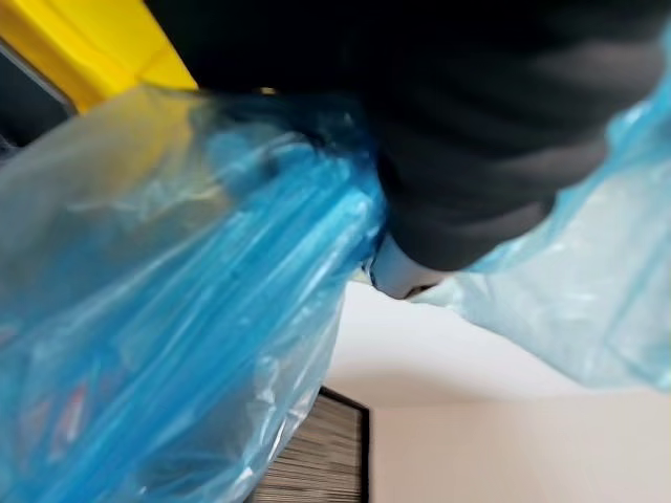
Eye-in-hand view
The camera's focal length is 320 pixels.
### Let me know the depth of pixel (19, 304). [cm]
7.7 cm

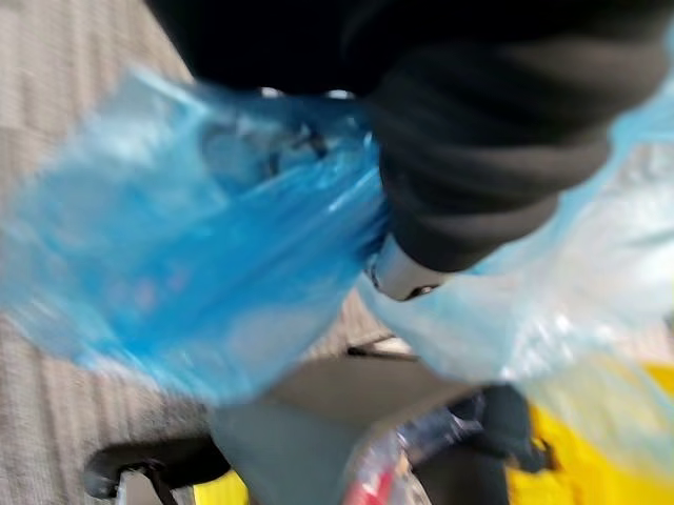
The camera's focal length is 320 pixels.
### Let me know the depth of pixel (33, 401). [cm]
39.9 cm

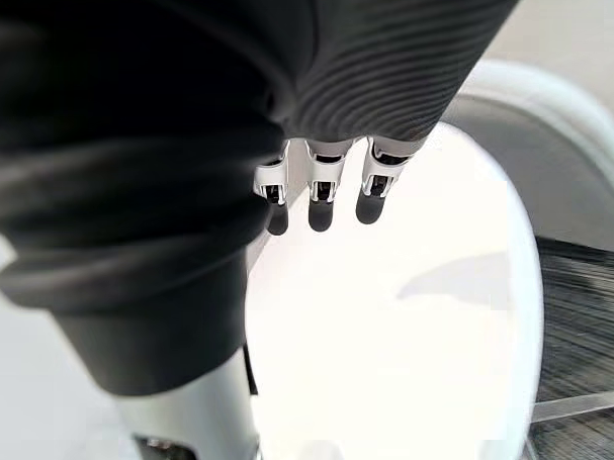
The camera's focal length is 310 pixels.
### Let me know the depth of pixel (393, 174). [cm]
13.9 cm

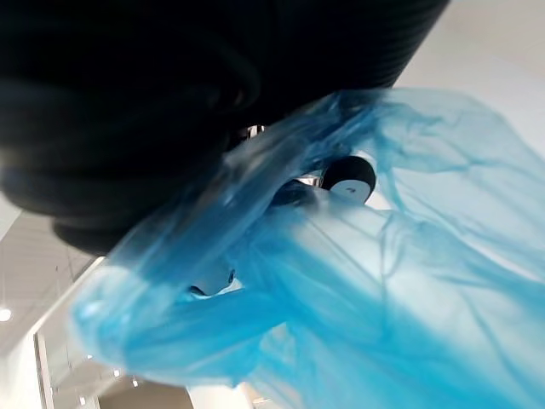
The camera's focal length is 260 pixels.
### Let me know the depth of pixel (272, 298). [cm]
8.5 cm

